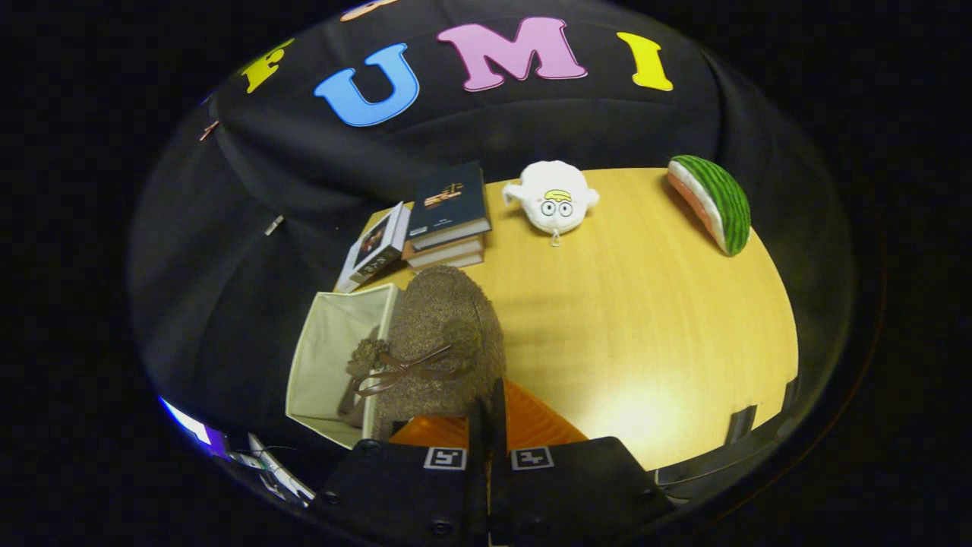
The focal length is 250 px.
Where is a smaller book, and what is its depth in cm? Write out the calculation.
Pixel: (467, 245)
Edges: (401, 255), (483, 247)
Size in pixels = √((483 − 401)² + (255 − 247)²) = 82 px
True size ≈ 17.1 cm
Distance = focal length × true size / size in pixels = 250 × 17.1 / 82 = 52.1 cm
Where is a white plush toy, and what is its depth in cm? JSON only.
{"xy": [555, 196], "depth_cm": 44.6}
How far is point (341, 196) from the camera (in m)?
0.771
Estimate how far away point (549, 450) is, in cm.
6.3
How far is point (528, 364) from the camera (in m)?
0.369
